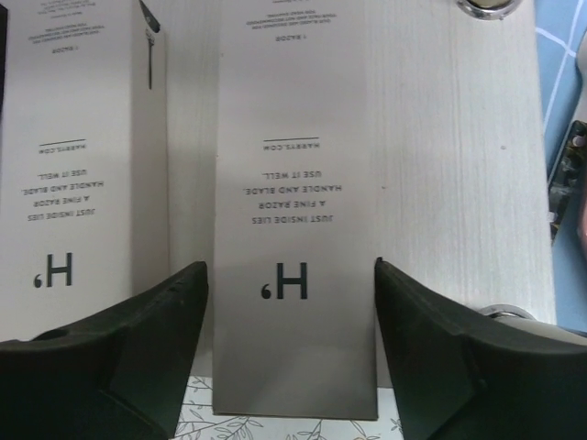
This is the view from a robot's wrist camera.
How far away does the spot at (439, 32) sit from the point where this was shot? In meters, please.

Approximately 0.168 meters

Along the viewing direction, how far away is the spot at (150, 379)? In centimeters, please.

Approximately 9.2 centimeters

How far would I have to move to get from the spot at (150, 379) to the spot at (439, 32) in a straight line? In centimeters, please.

Approximately 18.4 centimeters

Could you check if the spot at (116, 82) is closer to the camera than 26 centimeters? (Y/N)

Y

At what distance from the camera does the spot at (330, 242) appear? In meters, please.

Approximately 0.122 meters

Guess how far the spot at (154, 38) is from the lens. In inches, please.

Approximately 6.6 inches

